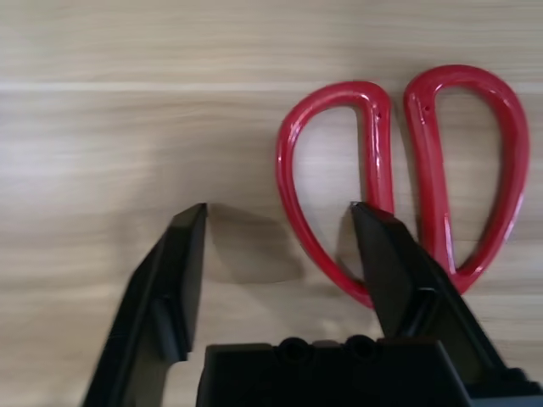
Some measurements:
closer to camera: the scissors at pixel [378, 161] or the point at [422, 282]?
the point at [422, 282]

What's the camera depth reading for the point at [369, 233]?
113mm

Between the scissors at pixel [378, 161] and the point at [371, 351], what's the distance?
87mm

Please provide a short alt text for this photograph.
A black gripper is positioned over a wood-grain surface beside two red looped handles.

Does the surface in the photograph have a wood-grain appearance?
Yes, it does.

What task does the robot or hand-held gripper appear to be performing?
Reaching to grasp an object

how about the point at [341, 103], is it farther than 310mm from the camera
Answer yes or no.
no

